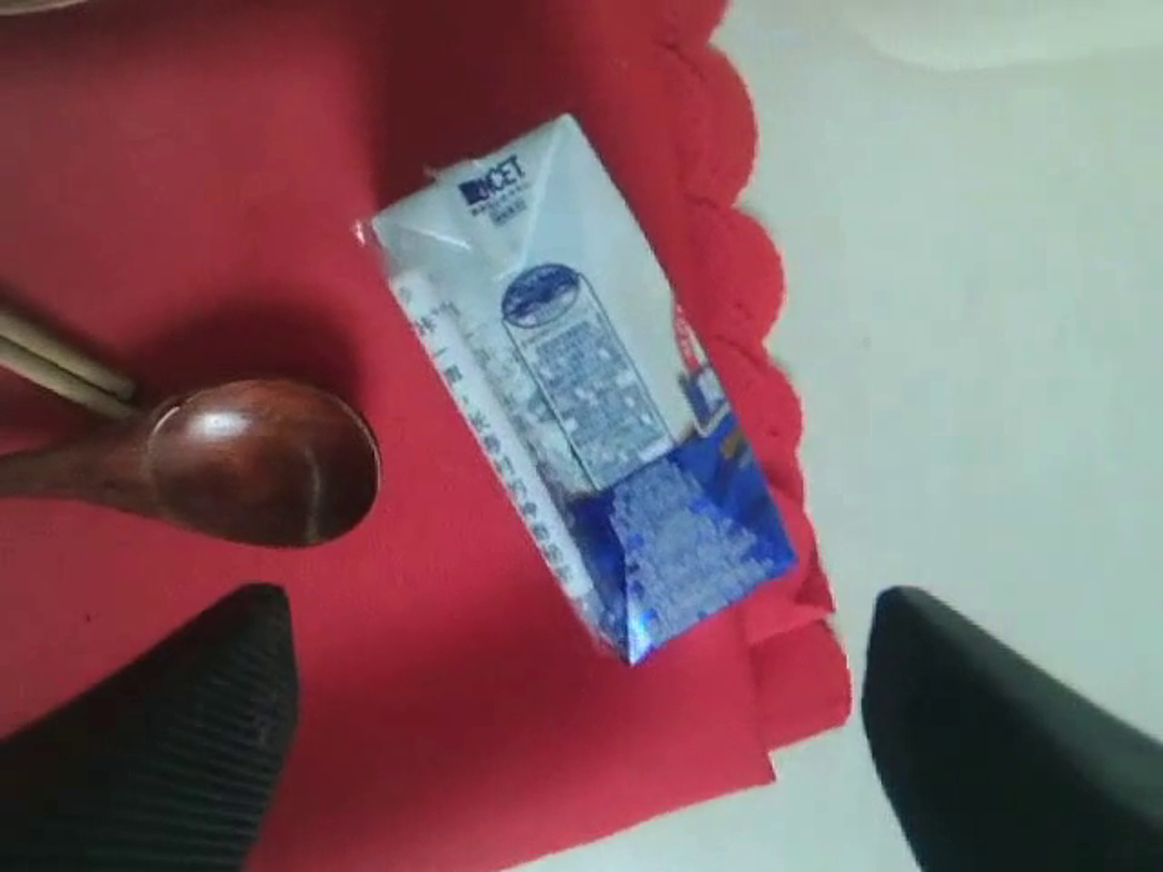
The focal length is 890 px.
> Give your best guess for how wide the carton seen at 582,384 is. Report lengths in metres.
~0.050 metres
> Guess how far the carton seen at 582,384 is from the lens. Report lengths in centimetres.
~16.8 centimetres
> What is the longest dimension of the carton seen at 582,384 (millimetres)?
~102 millimetres
